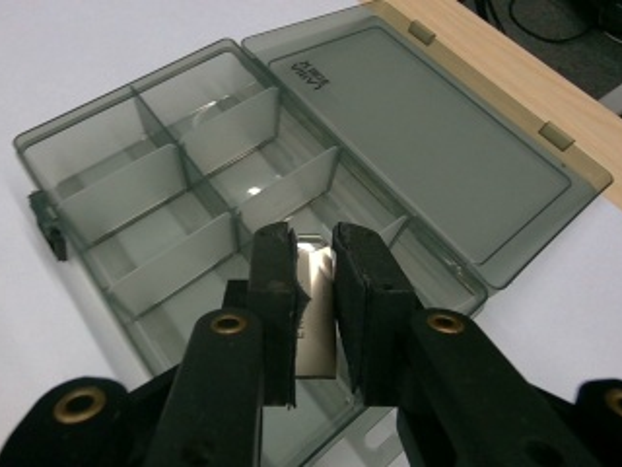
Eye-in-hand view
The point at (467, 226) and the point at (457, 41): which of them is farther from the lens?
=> the point at (457, 41)
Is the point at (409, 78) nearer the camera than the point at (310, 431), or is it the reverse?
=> the point at (310, 431)
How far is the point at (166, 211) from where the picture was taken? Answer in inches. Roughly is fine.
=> about 9 inches
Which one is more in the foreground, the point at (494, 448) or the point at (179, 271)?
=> the point at (494, 448)
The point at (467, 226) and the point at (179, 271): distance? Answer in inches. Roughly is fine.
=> about 6 inches
